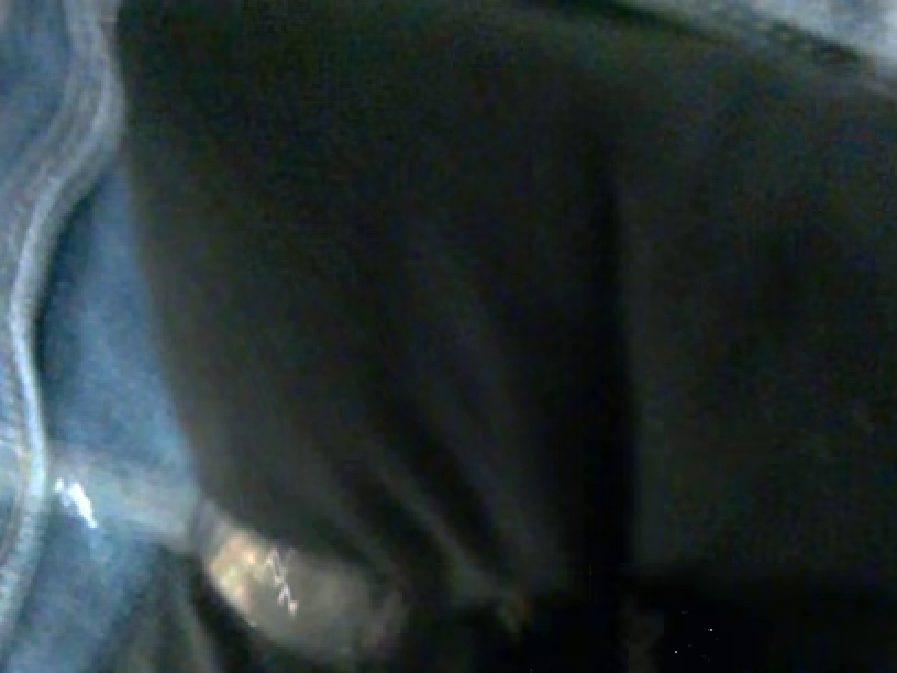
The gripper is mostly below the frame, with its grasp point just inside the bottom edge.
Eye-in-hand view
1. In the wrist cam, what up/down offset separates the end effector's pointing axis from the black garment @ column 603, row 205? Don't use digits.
up two inches
